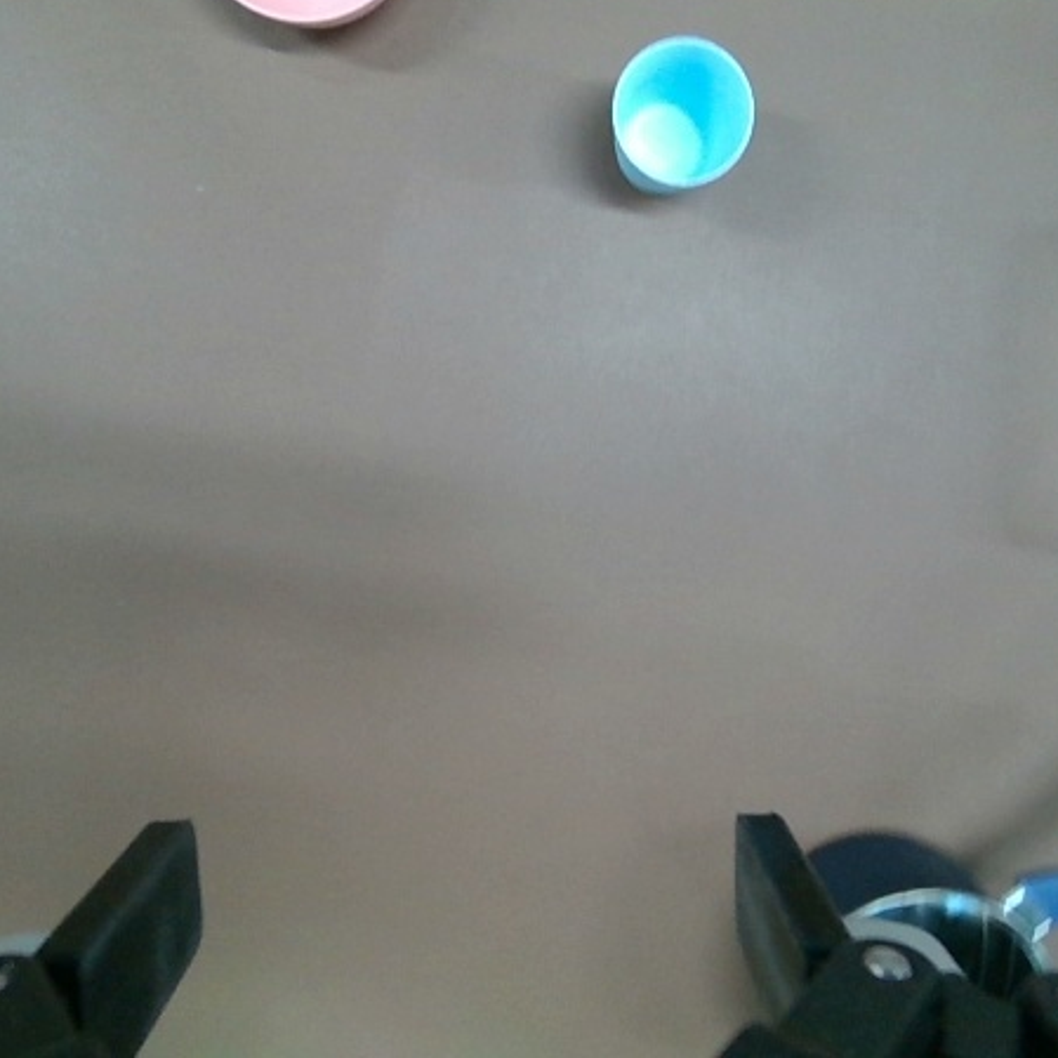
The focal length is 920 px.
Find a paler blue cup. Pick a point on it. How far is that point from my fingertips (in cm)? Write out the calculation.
Where the fingertips would meet: pixel (471, 828), depth ≈ 16.4 cm
Paler blue cup: pixel (684, 104), depth ≈ 54.3 cm
Ahead = object depth - fingertip depth = 54.3 - 16.4 = 37.9 cm
Right of the fingertips ≈ 10.2 cm
Down from the fingertips ≈ -29.4 cm
Distance = √(ahead² + right² + down²) = √(37.9² + 10.2² + (-29.4)²) = 49.0 cm
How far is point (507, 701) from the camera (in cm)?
62.2
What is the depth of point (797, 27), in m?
0.560
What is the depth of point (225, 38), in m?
0.563
